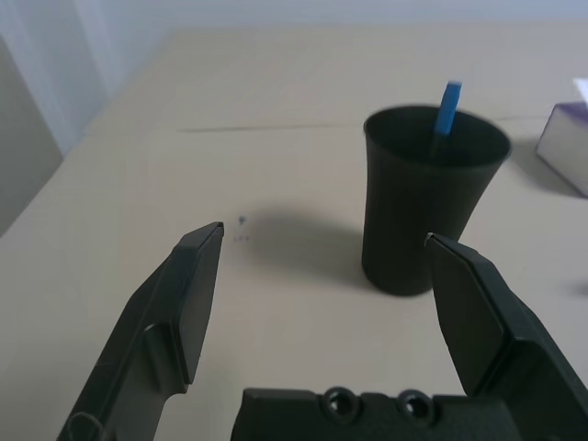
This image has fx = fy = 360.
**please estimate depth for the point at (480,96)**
553 mm.

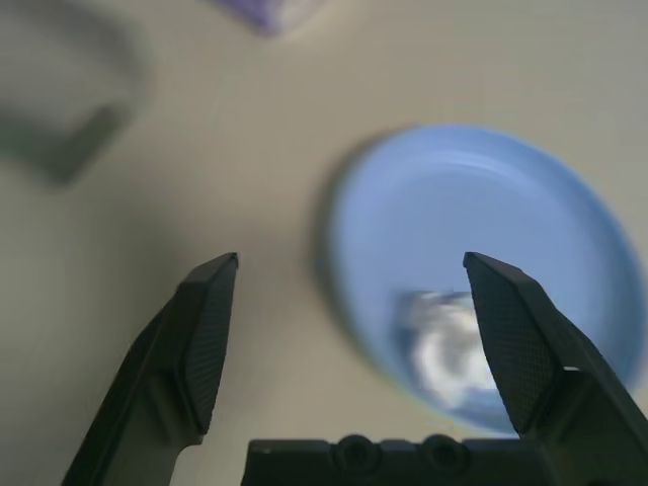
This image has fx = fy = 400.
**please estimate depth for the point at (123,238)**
223 mm.

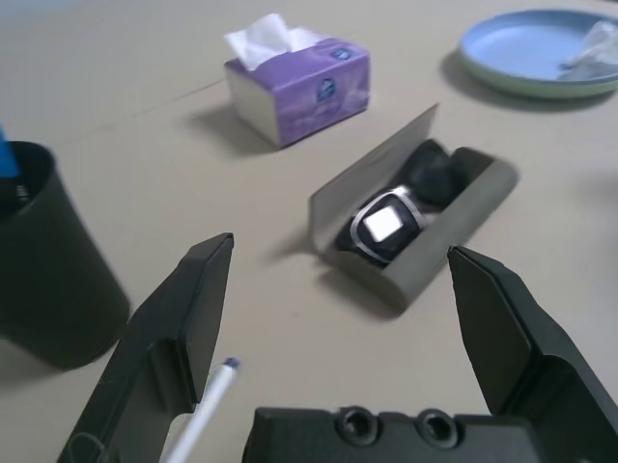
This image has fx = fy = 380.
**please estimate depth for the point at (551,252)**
283 mm.

